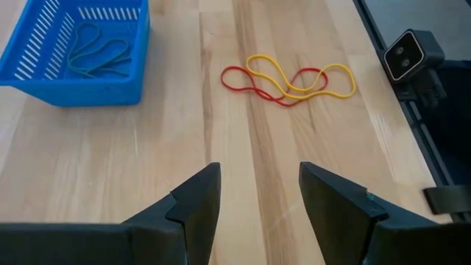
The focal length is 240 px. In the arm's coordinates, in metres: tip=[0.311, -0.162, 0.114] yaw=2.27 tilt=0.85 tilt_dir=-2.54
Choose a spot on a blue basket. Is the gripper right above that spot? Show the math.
Blue basket: at (37, 71)
Going straight down, the gripper lands at: (234, 218)
Error right in the picture: about -0.199 m
Error up in the picture: about 0.129 m
Picture right, in the arm's axes = (cos(yaw), sin(yaw)) = (cos(2.27), sin(2.27)) = (-0.644, 0.765)
Picture up, in the arm's axes = (-sin(yaw), cos(yaw)) = (-0.765, -0.644)
Move = error right * picture right + error up * picture up = -0.199 * (-0.644, 0.765) + 0.129 * (-0.765, -0.644) = (0.029, -0.235) m
Goal = tip + move = (0.311, -0.162) + (0.029, -0.235) = (0.340, -0.397) m
Length of the move = sqrt(0.029^2 + (-0.235)^2) = 0.237 m
Lined up (within 0.02 m)? 0.237 >= 0.02, so no
